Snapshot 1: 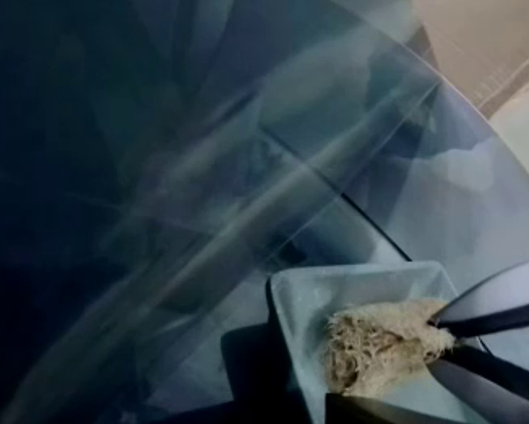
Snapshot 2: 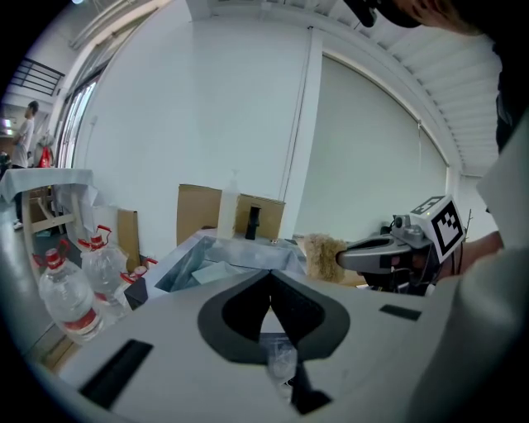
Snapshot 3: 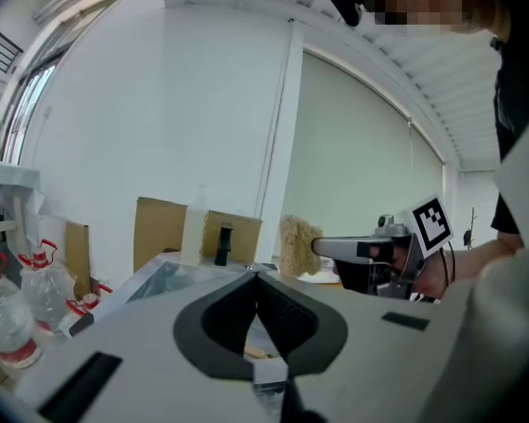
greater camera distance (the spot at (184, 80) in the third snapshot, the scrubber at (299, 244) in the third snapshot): The spot at (184, 80) in the third snapshot.
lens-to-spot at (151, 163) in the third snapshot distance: 21.6 inches.
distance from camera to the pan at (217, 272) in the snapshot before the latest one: 18.7 inches.
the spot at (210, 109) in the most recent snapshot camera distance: 23.5 inches.
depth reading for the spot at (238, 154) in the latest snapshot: 25.7 inches.
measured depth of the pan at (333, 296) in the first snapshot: 4.5 inches.
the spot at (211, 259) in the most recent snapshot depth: 22.8 inches.
